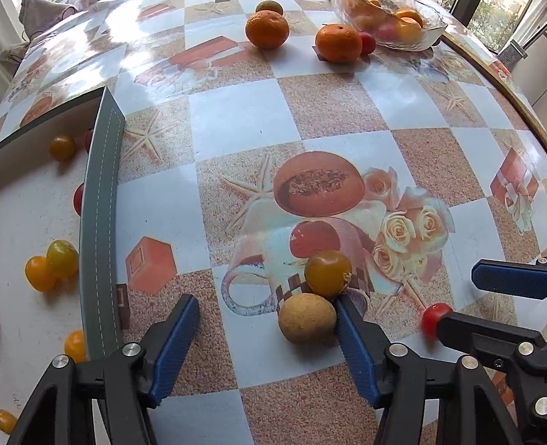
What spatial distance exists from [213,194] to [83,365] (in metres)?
0.107

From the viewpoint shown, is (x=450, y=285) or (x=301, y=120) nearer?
(x=450, y=285)

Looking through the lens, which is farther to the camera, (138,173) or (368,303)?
(138,173)

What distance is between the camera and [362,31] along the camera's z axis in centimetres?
18.3

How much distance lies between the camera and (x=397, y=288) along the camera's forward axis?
0.414ft

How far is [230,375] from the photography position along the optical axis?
0.110m

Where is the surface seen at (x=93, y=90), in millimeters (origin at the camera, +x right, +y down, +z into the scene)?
(-121, -91, 127)

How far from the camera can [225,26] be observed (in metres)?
0.204

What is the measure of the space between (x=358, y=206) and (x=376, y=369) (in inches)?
3.65

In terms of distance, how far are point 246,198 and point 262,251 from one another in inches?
1.21

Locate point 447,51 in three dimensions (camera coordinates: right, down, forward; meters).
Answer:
(0.221, -0.217, 0.217)

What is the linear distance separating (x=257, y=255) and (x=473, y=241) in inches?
5.64

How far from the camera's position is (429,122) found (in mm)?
167

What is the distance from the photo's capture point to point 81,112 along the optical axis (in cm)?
13.6

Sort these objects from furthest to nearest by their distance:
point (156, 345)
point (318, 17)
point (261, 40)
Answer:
point (318, 17) > point (261, 40) > point (156, 345)

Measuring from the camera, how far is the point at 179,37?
0.198 metres

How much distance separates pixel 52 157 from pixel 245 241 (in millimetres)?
174

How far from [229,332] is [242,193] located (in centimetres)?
7.4

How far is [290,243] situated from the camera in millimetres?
133

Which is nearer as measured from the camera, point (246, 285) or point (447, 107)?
point (246, 285)

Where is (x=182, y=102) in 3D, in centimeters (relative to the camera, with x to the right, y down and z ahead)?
(-6.5, -8.7, 16.5)

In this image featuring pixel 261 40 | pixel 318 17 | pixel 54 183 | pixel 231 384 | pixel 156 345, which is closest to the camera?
pixel 156 345

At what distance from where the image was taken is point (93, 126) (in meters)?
0.150
